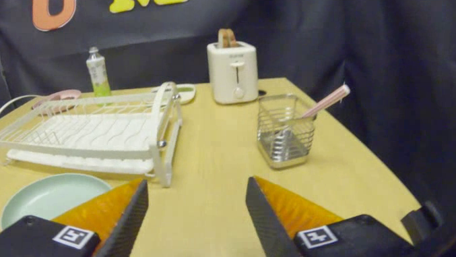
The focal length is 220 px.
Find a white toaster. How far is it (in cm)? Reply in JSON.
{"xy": [233, 72], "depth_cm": 55.0}
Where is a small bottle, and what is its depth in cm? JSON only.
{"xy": [96, 72], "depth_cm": 62.0}
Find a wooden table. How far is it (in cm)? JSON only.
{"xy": [207, 226], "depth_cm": 21.0}
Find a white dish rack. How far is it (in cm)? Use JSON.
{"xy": [93, 133], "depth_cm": 44.5}
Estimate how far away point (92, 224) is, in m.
0.076
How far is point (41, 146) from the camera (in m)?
0.274
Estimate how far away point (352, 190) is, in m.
0.224
